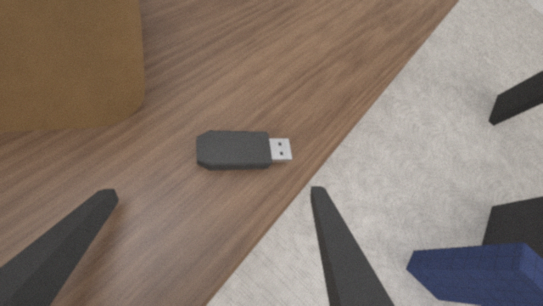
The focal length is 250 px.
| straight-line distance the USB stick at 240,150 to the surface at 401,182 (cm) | 132 |
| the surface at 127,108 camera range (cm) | 12 |
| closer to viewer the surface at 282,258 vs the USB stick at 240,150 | USB stick at 240,150 |
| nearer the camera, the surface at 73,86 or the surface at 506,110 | surface at 73,86 |
